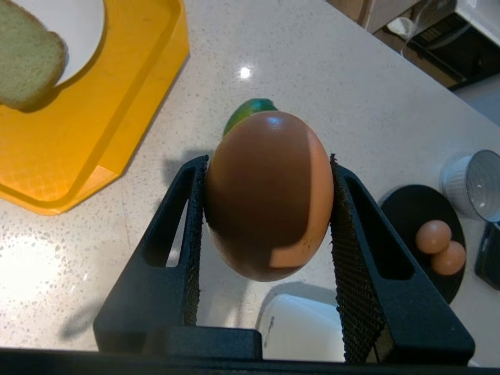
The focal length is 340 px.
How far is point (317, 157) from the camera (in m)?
0.10
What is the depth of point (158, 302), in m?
0.07
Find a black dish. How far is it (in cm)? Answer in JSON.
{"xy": [420, 208], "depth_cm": 52.3}
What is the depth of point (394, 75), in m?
0.54
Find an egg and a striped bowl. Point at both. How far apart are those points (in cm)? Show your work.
Egg: at (269, 195), depth ≈ 9.4 cm
Striped bowl: at (480, 185), depth ≈ 54.9 cm
Offset across the image ≈ 39.5 cm
Depth offset = 54.9 − 9.4 = 45.5 cm
Total distance = √(offset across the image² + depth offset²) = √(39.5² + 45.5²) = 60.3 cm
